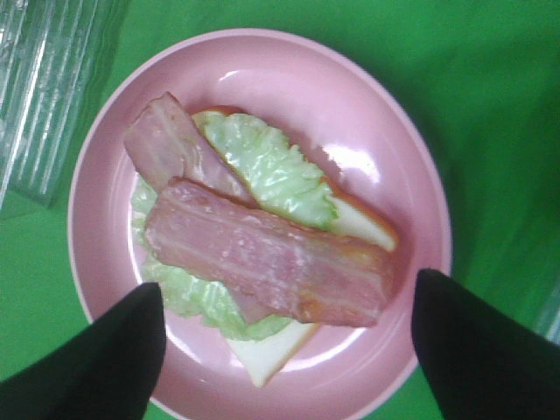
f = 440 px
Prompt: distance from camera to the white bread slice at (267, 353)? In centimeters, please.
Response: About 23.2 centimeters

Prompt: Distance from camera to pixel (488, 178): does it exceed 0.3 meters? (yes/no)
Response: No

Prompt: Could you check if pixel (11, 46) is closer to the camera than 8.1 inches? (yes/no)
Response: No

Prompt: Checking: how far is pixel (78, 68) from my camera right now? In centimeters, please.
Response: About 28.6 centimeters

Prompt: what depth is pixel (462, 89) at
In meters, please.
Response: About 0.214 meters

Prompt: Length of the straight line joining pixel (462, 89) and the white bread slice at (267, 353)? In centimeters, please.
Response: About 16.6 centimeters

